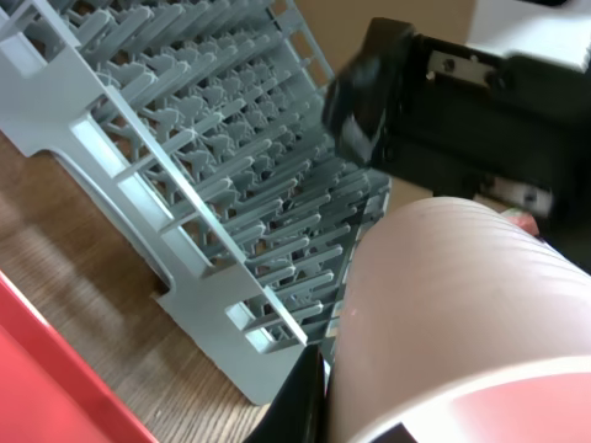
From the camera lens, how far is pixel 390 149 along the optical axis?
0.189 m

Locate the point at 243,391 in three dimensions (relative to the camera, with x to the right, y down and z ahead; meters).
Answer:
(-0.052, 0.171, 0.406)

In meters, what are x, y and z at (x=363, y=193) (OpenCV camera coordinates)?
(0.113, -0.045, 0.647)

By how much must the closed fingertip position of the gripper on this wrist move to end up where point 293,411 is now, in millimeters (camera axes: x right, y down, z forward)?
(-9, -4, -32)

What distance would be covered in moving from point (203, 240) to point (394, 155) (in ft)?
0.655

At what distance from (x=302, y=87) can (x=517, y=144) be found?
56.3cm

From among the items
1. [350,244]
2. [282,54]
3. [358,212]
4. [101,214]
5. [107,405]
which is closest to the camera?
[107,405]

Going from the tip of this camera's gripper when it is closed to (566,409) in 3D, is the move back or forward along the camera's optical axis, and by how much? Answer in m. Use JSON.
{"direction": "back", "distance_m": 0.017}

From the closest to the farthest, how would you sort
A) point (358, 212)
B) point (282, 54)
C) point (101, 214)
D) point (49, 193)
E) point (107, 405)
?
point (107, 405) < point (49, 193) < point (101, 214) < point (358, 212) < point (282, 54)

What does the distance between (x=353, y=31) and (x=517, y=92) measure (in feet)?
1.906

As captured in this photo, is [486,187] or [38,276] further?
[38,276]

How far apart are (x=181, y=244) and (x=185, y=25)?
0.910ft

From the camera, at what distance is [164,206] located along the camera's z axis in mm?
326

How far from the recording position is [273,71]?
65.2cm

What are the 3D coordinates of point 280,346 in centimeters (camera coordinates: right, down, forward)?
(-1.3, 11.4, 36.7)

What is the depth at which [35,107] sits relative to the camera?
301mm

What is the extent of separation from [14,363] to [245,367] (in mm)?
182

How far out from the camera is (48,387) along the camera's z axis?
0.919ft

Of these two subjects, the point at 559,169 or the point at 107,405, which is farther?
the point at 107,405

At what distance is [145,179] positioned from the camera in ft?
1.058

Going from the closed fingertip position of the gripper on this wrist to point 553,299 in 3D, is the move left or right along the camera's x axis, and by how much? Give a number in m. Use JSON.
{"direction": "right", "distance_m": 0.027}

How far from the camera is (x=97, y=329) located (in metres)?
0.321

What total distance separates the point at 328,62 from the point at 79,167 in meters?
0.505

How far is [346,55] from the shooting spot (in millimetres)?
693

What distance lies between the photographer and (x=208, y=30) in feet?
1.771

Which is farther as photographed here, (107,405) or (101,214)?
(101,214)

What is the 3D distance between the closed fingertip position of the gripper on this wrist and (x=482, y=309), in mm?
50
